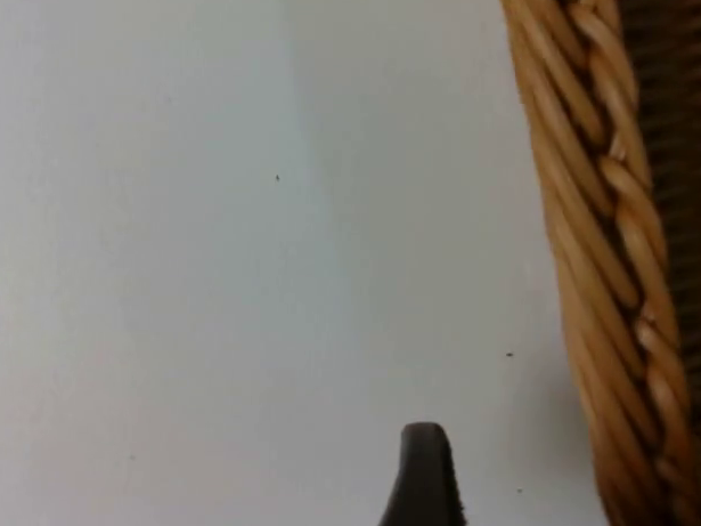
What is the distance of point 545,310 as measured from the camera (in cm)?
17.2

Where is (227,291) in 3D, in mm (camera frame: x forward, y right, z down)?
(165, -29, 7)

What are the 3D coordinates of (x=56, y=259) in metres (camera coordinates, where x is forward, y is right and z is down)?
(0.162, -0.067, -0.001)

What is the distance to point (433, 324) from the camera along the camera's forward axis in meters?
0.170

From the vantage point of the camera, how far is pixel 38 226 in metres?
0.161

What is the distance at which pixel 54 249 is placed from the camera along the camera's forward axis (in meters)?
0.162

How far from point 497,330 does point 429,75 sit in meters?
0.064

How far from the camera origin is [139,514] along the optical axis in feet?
0.541

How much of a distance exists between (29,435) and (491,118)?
0.131 meters

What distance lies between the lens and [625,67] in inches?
5.32

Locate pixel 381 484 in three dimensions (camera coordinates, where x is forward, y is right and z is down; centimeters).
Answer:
(17.0, 0.7, 5.4)

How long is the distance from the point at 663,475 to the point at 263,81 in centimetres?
11.9

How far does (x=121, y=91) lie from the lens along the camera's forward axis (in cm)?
16.2

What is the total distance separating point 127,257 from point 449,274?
76 millimetres

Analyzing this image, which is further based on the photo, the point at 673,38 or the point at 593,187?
the point at 673,38

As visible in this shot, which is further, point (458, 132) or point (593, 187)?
point (458, 132)

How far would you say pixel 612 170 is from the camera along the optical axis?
135 mm

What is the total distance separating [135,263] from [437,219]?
7.2 cm

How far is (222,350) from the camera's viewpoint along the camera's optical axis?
0.166 metres

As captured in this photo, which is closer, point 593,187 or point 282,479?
point 593,187

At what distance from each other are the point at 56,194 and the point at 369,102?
0.247ft
